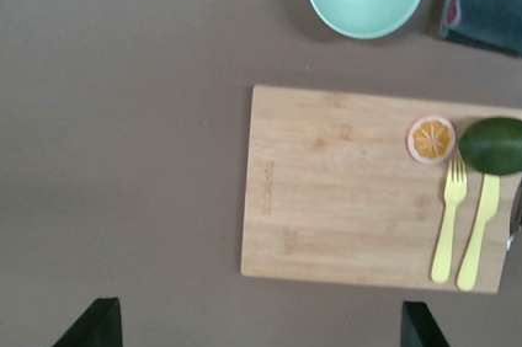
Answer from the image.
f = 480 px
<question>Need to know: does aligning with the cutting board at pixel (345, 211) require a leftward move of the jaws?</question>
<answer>no</answer>
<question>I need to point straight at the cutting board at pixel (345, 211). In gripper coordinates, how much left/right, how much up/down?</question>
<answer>It's 2.9 in to the right and 2.9 in down.</answer>
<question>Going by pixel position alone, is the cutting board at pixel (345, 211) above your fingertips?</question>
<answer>Yes.</answer>
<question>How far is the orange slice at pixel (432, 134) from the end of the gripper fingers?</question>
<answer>Close to 16.8 in.</answer>
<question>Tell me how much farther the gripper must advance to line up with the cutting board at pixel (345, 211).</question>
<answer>About 16.0 in.</answer>
